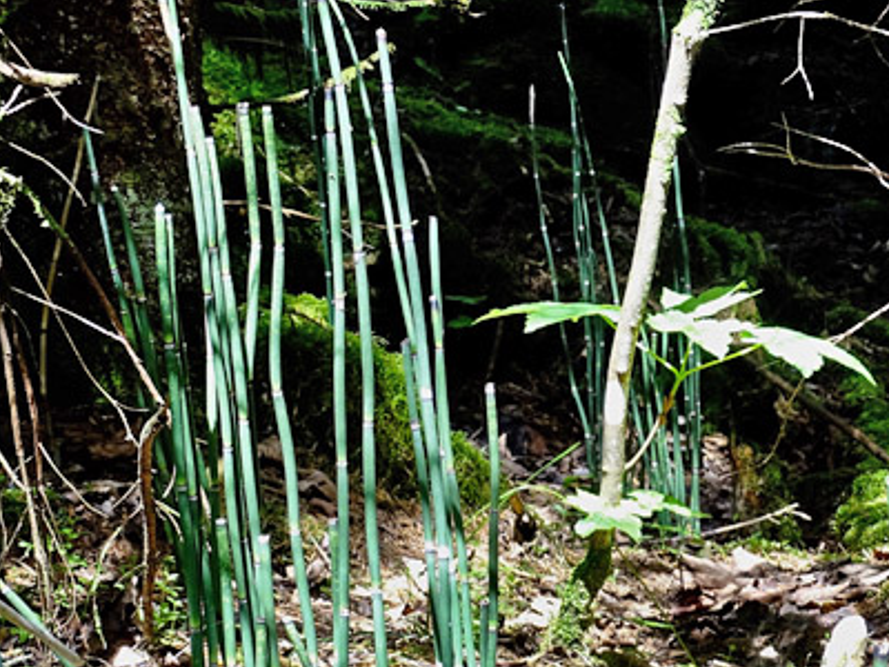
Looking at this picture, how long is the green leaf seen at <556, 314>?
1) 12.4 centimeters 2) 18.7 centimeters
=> 1
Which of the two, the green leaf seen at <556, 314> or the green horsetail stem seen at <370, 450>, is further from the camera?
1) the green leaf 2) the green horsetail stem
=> 1
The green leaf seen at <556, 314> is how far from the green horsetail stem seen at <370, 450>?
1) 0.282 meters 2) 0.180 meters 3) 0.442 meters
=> 1
